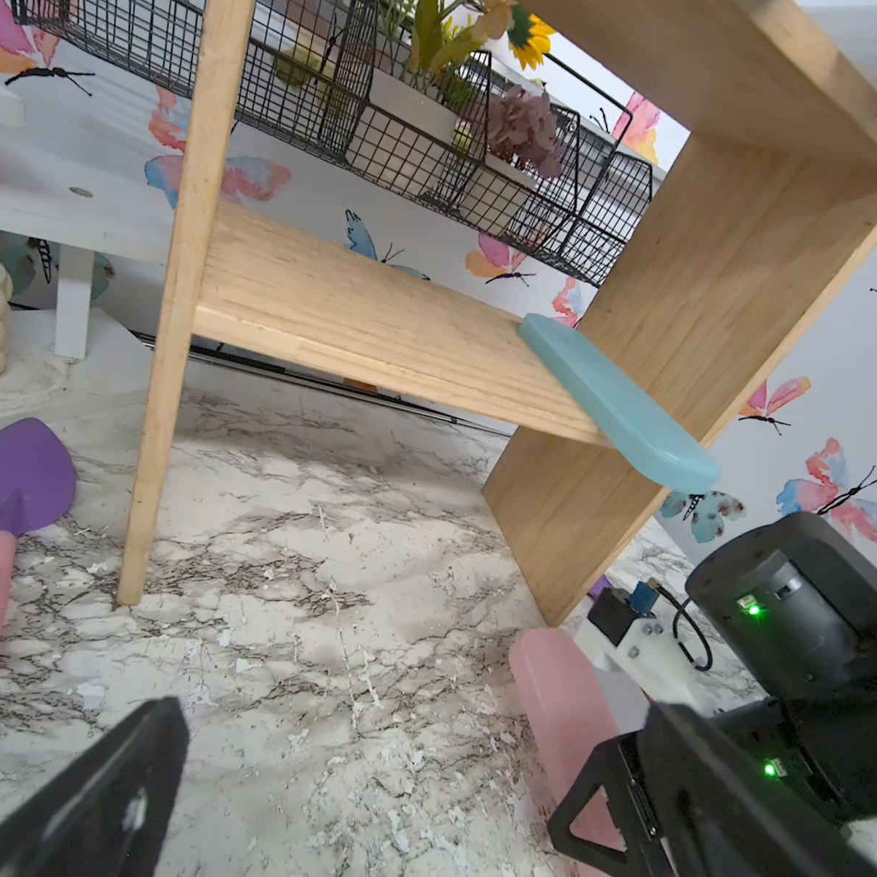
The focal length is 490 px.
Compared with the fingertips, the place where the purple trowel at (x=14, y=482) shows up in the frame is higher.
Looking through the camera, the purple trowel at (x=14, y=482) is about 35.7 cm away.
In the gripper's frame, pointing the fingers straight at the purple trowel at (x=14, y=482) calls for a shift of 29.0 cm left and 9.4 cm down.
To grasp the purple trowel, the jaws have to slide left.
